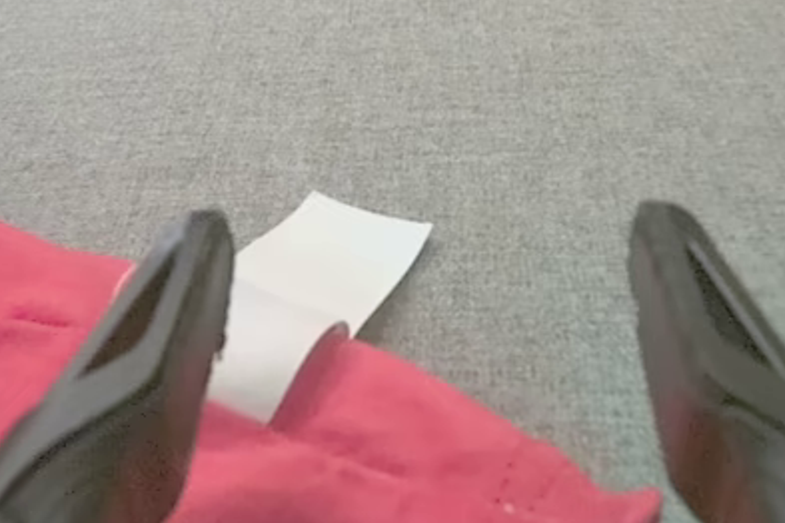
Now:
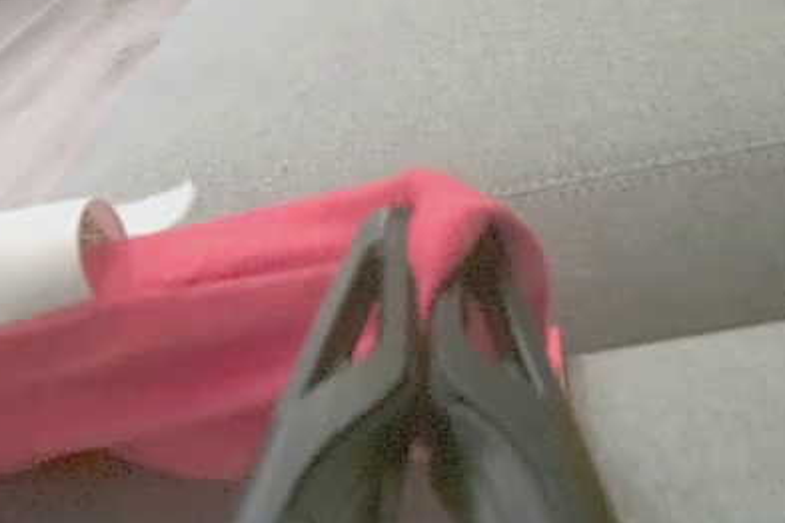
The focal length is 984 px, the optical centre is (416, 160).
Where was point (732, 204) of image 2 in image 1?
out of view
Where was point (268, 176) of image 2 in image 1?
out of view
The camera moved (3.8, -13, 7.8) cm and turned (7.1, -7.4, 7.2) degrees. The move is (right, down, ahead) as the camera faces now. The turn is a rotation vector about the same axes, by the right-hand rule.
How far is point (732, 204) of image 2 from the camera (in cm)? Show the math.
Match in image 1: out of view, so can't triangulate
Depth ~ 44.2 cm
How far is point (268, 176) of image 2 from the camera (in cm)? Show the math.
Match in image 1: out of view, so can't triangulate
Depth ~ 51.2 cm
